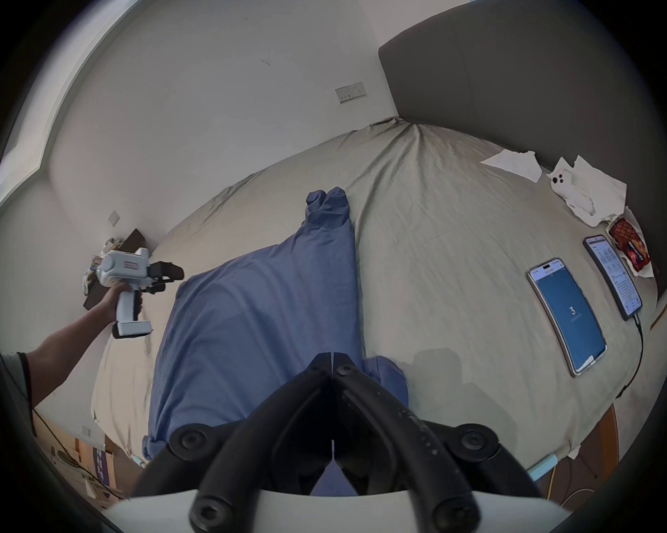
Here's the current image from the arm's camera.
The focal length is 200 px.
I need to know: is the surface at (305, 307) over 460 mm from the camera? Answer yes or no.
No.
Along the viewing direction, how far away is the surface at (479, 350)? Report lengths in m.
Somewhere near 0.171 m.
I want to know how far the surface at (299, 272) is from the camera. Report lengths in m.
0.350 m or so.
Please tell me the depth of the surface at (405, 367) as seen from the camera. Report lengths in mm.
About 195 mm from the camera.
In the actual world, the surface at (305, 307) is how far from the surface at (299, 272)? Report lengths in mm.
Close to 76 mm.
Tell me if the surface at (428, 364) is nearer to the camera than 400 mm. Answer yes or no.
Yes.
